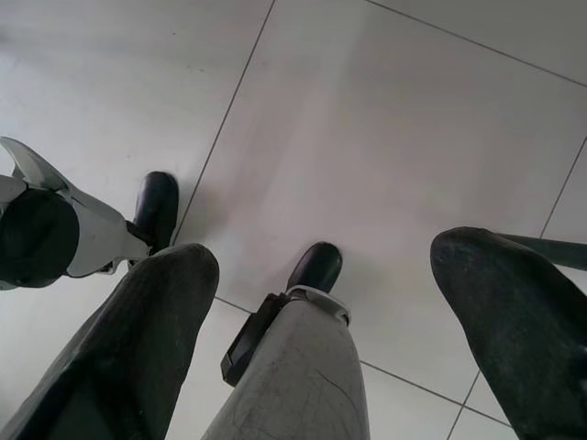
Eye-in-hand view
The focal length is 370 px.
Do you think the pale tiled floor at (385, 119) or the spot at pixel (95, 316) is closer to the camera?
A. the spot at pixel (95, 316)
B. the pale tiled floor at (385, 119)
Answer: A
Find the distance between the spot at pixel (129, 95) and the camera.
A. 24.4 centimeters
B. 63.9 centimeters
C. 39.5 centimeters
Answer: B
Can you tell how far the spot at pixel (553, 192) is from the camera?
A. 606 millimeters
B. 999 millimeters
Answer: A
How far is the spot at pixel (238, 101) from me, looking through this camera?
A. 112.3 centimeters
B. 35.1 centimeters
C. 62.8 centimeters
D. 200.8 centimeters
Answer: C
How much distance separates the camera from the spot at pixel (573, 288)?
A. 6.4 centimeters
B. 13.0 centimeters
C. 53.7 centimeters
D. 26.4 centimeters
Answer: A
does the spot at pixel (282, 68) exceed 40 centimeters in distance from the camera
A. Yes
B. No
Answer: A
